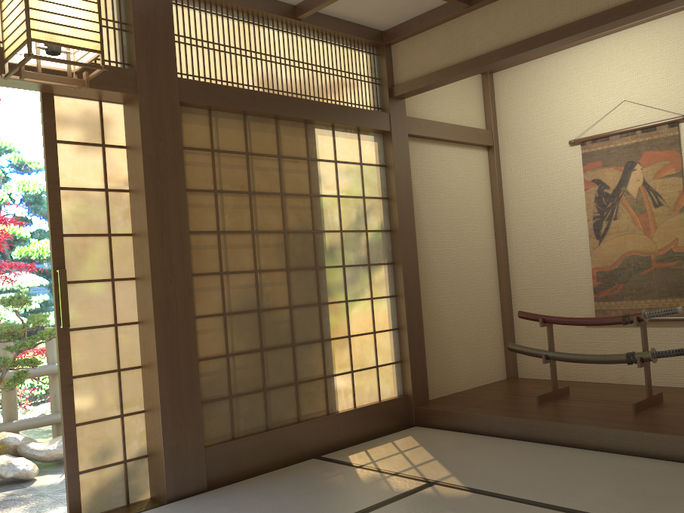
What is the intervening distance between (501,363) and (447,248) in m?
1.22

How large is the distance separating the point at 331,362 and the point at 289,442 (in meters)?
0.63

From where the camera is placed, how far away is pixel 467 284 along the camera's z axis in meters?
5.70

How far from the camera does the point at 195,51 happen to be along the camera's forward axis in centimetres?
407

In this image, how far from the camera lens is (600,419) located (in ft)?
13.7

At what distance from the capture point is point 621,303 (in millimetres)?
5254

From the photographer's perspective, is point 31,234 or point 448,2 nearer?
point 448,2

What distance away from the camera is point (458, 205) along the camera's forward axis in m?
5.70

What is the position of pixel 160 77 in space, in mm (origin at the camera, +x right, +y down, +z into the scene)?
(-1024, -1009, 3787)

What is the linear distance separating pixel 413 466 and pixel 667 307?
2.46 meters

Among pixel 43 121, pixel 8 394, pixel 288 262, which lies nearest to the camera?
pixel 43 121

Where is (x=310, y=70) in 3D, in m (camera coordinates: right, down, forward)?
(-0.22, -1.30, 4.69)

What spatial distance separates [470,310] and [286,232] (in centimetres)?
203

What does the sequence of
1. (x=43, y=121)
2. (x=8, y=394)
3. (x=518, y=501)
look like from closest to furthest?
(x=518, y=501) → (x=43, y=121) → (x=8, y=394)

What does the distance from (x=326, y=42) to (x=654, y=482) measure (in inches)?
137

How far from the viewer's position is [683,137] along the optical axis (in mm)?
4901

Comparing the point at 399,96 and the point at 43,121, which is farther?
the point at 399,96

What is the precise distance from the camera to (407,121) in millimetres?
5225

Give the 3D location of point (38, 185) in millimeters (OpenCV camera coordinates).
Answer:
(-4244, -984, 9382)

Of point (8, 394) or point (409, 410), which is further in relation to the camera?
point (8, 394)

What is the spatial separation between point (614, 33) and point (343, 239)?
2723mm

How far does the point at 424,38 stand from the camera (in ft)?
16.1

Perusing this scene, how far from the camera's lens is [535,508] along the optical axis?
121 inches
